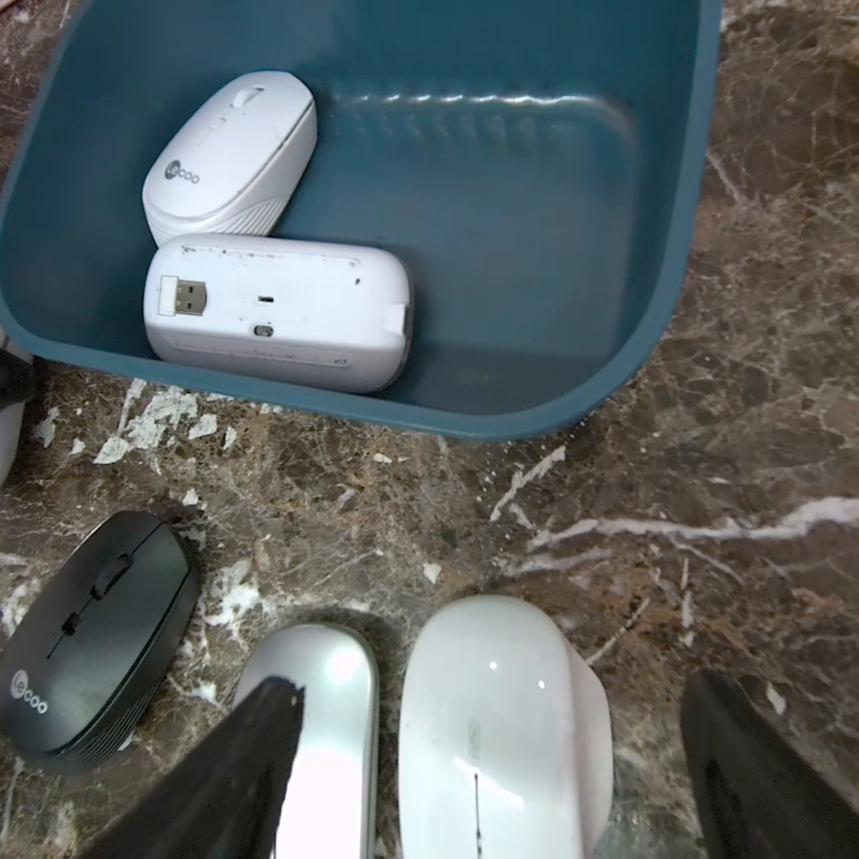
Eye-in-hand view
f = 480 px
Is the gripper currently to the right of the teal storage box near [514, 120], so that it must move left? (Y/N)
N

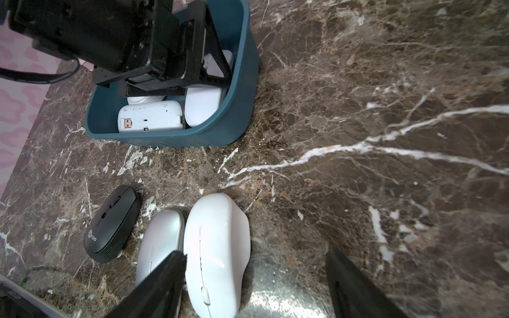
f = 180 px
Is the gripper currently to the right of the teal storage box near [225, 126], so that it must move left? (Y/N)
Y

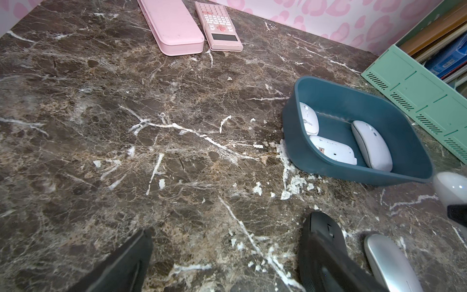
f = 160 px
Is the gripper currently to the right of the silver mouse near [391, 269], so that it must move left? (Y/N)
N

